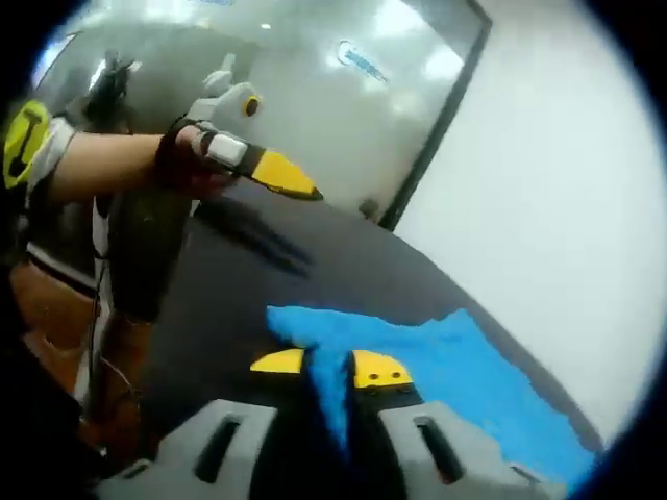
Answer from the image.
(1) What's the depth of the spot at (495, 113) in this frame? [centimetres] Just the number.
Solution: 56.4
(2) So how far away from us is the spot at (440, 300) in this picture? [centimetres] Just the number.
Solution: 36.8
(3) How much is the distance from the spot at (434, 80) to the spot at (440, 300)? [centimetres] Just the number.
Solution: 92.0
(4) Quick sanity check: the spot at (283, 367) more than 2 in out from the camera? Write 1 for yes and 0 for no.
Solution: 1
